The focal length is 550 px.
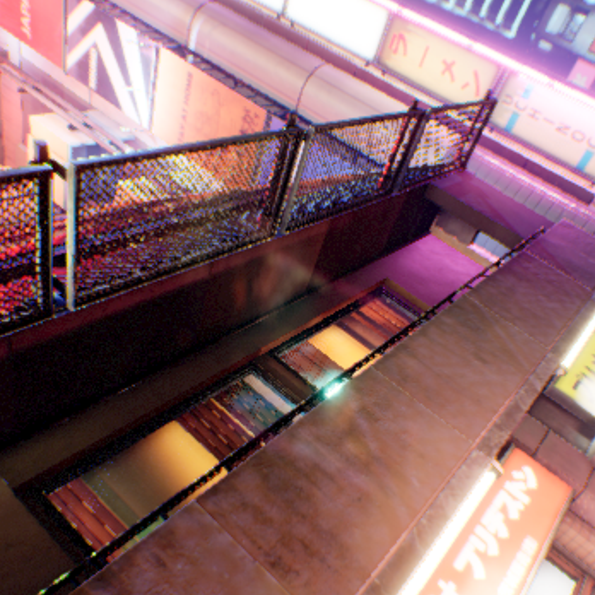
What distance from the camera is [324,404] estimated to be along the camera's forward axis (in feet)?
13.4

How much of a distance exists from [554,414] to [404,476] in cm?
376

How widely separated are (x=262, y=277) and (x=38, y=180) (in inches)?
124

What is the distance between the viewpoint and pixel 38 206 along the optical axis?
3561 mm

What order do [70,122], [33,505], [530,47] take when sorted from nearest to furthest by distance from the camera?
[33,505] < [70,122] < [530,47]

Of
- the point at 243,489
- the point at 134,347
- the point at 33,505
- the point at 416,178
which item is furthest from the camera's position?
the point at 416,178

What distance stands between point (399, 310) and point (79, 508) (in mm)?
5957

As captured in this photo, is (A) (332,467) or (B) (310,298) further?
(B) (310,298)

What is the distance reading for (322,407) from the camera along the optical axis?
13.3 feet

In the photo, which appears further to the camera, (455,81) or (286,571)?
(455,81)

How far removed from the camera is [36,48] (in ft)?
69.2

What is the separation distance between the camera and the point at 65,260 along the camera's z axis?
26.3ft

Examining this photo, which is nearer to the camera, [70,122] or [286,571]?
[286,571]

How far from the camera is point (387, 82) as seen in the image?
1499 centimetres

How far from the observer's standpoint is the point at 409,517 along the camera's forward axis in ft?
11.3

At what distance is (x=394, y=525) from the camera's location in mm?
3374

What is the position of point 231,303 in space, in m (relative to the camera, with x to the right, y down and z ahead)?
(-0.72, 0.10, 6.14)

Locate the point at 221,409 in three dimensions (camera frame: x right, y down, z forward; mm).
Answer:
(-835, 1260, 5976)

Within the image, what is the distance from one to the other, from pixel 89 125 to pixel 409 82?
1092cm

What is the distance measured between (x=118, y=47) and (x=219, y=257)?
15.7m

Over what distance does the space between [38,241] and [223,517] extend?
2136 millimetres

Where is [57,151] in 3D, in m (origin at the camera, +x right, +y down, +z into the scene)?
(-8.03, -4.78, 19.27)

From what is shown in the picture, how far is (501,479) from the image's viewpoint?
5.35m
